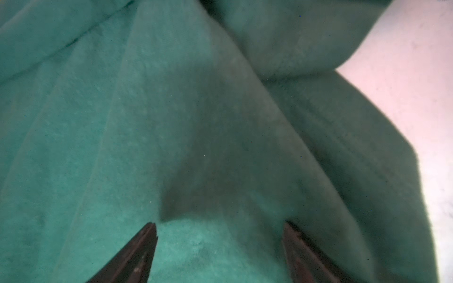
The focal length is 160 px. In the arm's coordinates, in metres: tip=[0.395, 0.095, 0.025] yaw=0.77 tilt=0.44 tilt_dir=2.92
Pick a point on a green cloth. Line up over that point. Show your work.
Green cloth: pixel (183, 115)
Where the gripper would land: (218, 225)
Gap right in the image ≈ -0.019 m
Gap up in the image ≈ 0.065 m
Image right, in the arm's axes = (cos(yaw), sin(yaw)) = (cos(0.77), sin(0.77)) = (0.718, 0.696)
Image up, in the arm's axes = (-sin(yaw), cos(yaw)) = (-0.696, 0.718)
Move = gap right × image right + gap up × image up = -0.019 × (0.718, 0.696) + 0.065 × (-0.696, 0.718) = (-0.059, 0.033) m
Goal = tip + move = (0.395, 0.095) + (-0.059, 0.033) = (0.336, 0.128) m
Distance to move = √((-0.059)² + 0.033²) = 0.068 m
Lined up before moving (within 0.02 m)? 0.068 ≥ 0.02, so no
